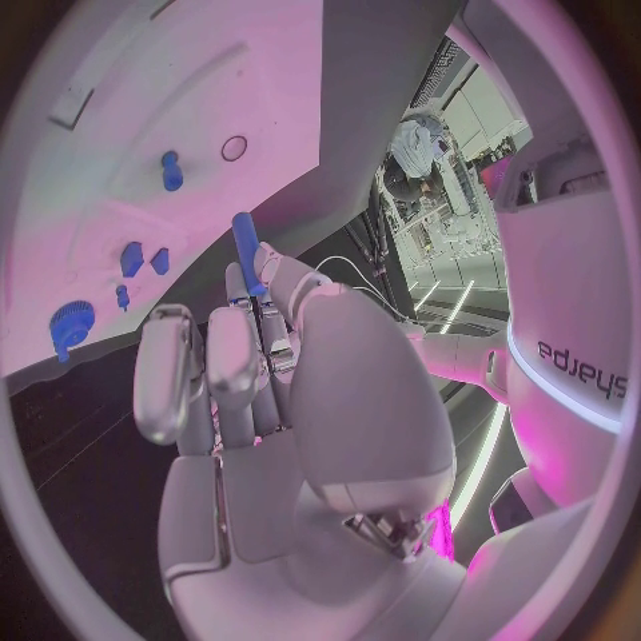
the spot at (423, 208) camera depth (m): 2.70
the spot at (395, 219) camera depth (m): 2.97
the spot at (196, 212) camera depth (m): 0.14
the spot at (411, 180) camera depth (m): 1.57
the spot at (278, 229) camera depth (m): 0.32
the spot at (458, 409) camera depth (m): 2.64
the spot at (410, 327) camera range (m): 0.43
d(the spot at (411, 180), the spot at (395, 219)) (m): 1.50
